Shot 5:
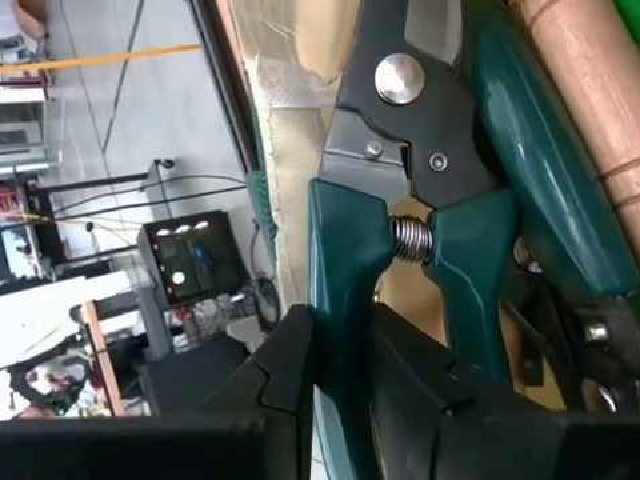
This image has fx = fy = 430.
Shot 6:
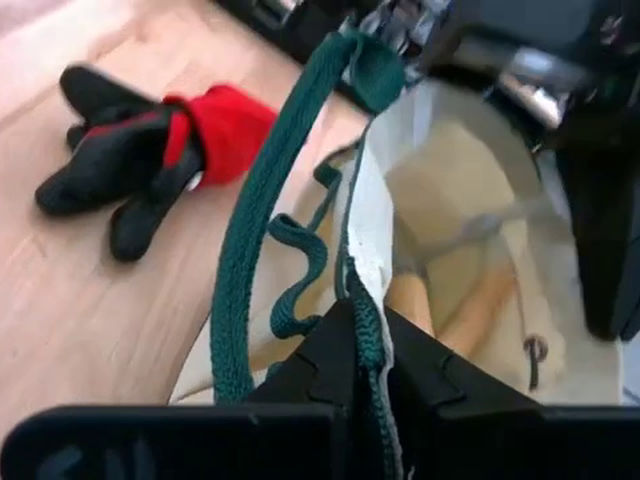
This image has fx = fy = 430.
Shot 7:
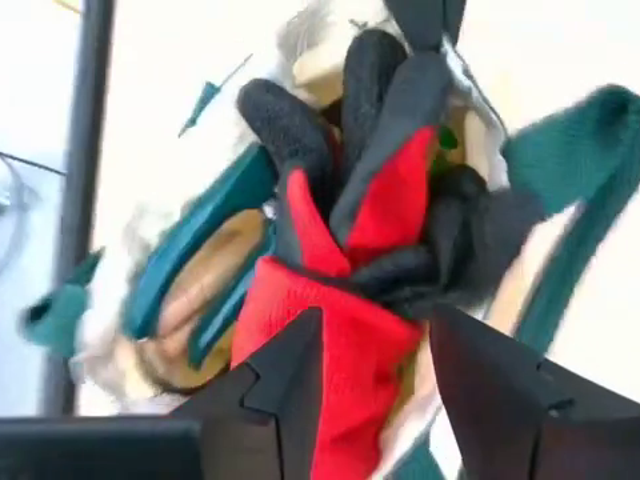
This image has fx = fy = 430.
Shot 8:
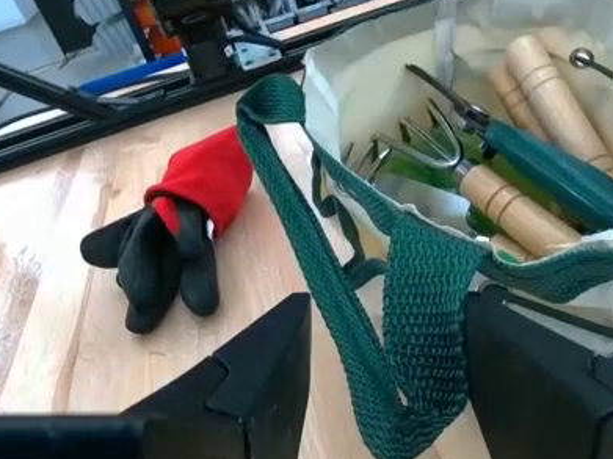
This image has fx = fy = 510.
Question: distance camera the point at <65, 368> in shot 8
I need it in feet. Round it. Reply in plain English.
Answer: It's roughly 1 ft from the lens.

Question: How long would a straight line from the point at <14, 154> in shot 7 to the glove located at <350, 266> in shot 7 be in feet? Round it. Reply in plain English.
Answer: Roughly 7 ft in a straight line.

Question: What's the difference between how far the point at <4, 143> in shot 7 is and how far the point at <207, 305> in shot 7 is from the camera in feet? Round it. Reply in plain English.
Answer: It's 6 ft farther away.

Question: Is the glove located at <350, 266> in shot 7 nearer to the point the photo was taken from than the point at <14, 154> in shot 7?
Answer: Yes

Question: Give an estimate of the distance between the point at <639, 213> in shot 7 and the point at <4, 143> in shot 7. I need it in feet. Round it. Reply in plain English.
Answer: Just about 8 ft.

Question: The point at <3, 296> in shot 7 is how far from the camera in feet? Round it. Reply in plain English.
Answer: 6 ft.

